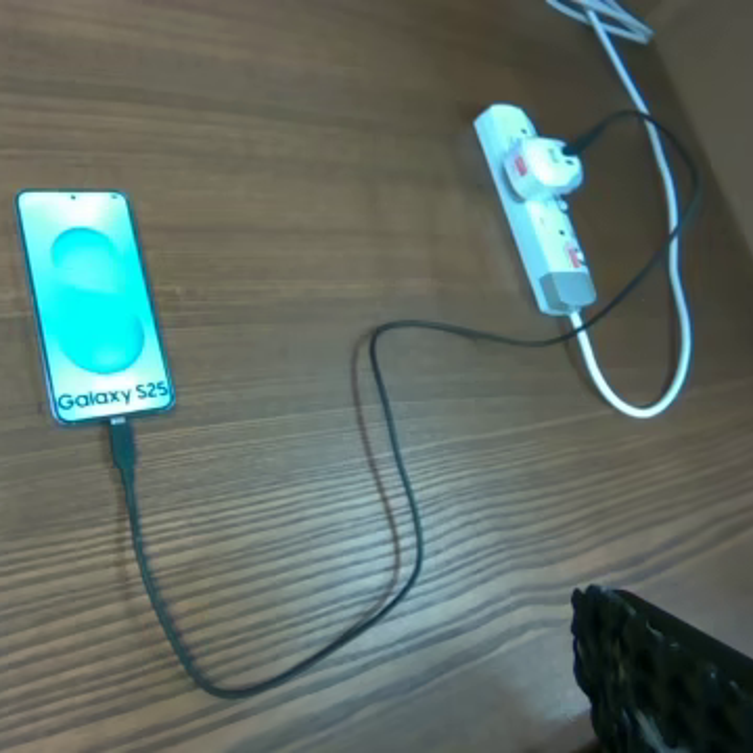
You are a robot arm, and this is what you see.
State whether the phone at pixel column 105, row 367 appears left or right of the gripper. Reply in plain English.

Aligning the TCP with the phone at pixel column 105, row 367 requires a shift to the left.

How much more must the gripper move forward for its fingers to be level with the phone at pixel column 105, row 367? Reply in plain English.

The gripper's remaining advance to be level with the phone at pixel column 105, row 367 is 278 millimeters.

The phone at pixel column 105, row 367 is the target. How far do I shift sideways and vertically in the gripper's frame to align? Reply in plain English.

The alignment correction needed for the phone at pixel column 105, row 367 in the gripper frame is 98 millimeters left and 92 millimeters down.

